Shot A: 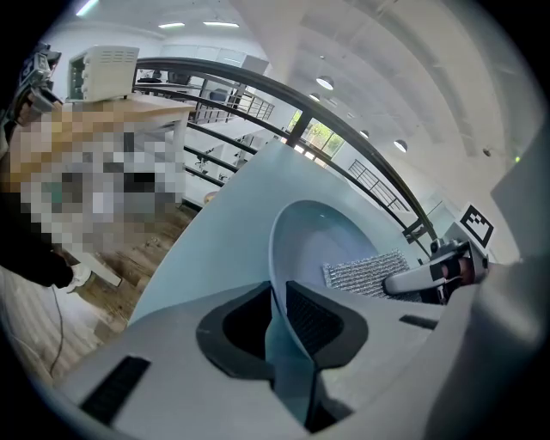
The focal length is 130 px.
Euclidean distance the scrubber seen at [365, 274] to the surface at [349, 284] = 1.1 inches
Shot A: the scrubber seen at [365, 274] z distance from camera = 5.7 inches
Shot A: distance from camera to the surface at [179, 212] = 36.4 inches
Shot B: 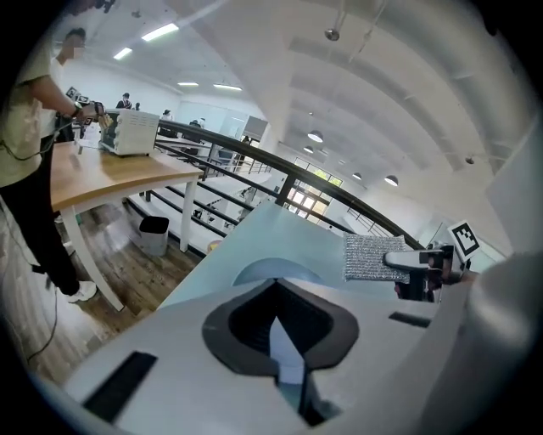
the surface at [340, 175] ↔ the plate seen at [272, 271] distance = 315.5 inches
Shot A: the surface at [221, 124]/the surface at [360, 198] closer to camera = the surface at [360, 198]
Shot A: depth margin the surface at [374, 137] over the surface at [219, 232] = 186.4 inches
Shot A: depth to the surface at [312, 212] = 8.3 inches
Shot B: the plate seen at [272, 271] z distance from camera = 11.3 inches
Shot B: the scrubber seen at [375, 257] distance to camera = 7.5 inches
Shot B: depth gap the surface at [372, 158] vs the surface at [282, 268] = 175.9 inches
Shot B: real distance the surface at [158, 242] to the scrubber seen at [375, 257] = 50.0 inches
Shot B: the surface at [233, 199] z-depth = 38.1 inches
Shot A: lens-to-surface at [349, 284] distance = 5.6 inches
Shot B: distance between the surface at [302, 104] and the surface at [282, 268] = 225.2 inches
